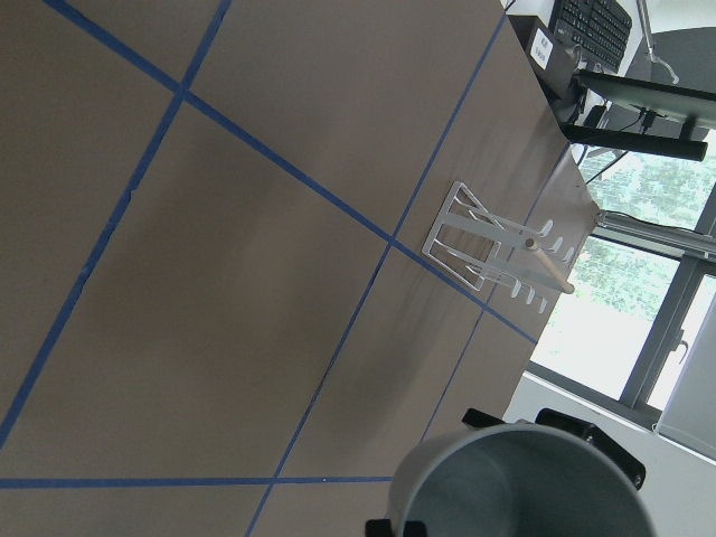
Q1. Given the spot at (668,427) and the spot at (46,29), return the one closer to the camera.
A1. the spot at (46,29)

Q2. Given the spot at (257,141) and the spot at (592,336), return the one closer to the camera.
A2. the spot at (257,141)

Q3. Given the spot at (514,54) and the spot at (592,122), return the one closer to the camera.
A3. the spot at (514,54)

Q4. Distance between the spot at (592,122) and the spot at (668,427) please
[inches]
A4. 61.3 in

